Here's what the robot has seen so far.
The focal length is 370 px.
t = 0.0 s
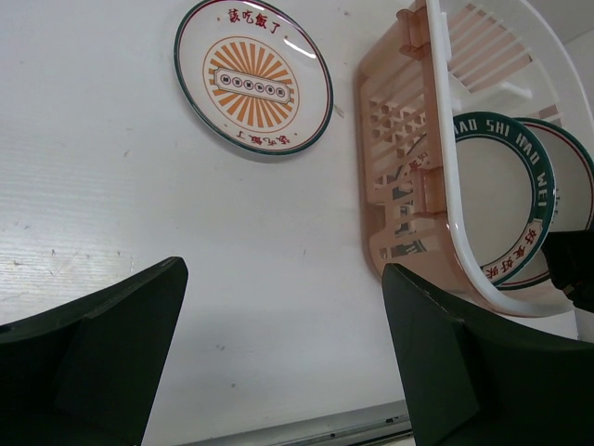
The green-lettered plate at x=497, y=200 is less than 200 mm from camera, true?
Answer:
no
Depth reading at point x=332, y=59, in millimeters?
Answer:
around 510 mm
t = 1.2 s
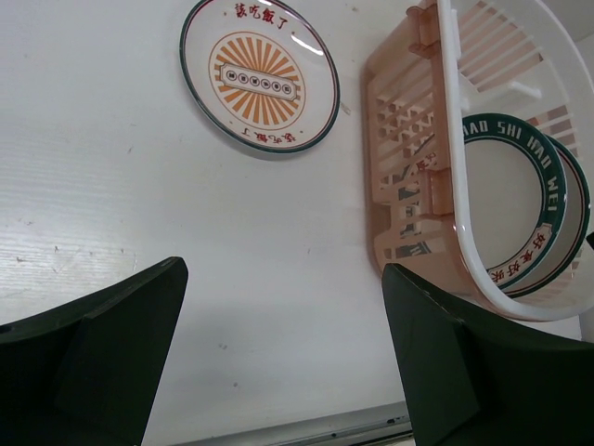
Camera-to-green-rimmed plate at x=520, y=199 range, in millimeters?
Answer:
around 360 mm
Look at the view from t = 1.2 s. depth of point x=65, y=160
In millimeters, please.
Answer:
around 318 mm
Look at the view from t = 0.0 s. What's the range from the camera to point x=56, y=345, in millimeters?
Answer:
around 72 mm
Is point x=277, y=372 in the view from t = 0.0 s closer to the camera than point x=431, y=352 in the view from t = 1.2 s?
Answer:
no
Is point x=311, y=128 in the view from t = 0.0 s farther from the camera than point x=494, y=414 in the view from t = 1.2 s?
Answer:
yes
